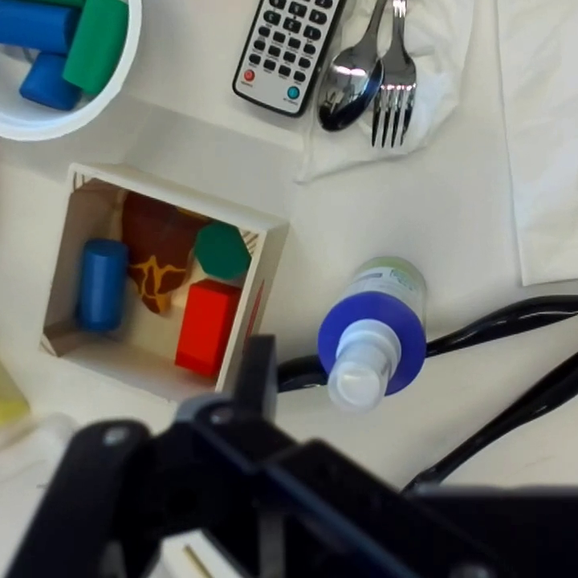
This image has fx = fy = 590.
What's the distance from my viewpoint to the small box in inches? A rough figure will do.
Roughly 14 in from the viewpoint.

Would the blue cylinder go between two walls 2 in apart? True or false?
True.

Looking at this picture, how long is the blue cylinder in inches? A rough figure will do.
I'd say 3 in.

